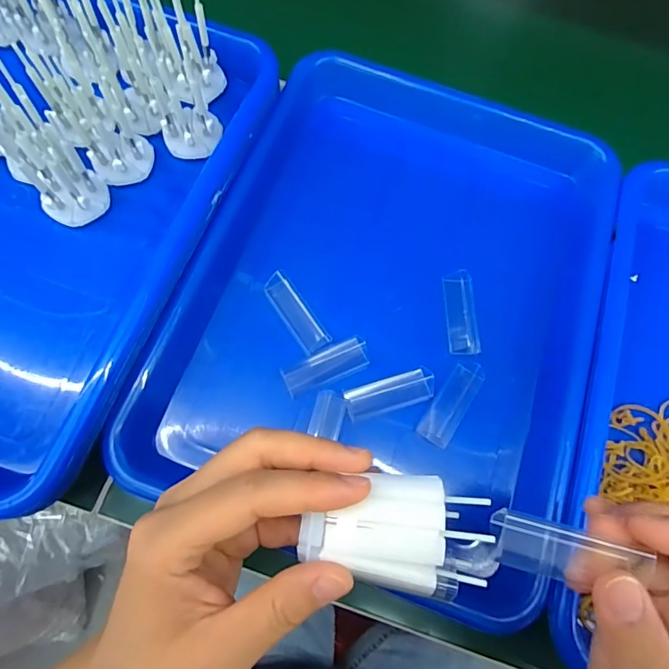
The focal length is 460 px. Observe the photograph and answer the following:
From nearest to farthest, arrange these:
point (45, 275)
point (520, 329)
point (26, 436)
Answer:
1. point (26, 436)
2. point (45, 275)
3. point (520, 329)

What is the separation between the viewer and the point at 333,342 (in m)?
0.299

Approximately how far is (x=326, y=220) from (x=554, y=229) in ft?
0.526

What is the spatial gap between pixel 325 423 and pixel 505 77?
1.641m

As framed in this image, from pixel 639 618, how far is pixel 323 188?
0.294 meters

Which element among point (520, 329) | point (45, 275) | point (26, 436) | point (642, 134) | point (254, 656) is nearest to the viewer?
point (254, 656)

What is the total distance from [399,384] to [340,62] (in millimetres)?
234

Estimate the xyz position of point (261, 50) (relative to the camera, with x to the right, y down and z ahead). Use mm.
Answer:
(-50, -194, 317)

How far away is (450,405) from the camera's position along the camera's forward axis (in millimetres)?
287

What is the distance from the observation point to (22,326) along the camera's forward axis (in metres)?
0.271

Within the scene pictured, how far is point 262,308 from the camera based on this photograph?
30.4cm

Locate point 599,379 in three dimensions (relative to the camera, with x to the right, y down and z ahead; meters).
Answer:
(0.155, 0.027, 0.273)

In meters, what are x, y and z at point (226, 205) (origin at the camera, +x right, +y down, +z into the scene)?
(-0.070, -0.083, 0.300)

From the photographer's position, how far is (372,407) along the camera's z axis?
28.6 centimetres

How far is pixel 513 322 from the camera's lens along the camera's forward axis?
0.315 m

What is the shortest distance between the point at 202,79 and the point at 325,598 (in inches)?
12.61

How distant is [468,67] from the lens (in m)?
1.609

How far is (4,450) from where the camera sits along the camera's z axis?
0.806 feet

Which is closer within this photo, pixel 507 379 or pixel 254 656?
pixel 254 656

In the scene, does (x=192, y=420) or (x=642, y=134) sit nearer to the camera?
(x=192, y=420)

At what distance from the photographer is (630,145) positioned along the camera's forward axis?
51.49 inches

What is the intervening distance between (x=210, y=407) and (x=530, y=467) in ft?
0.637

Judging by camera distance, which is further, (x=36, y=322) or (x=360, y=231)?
(x=360, y=231)
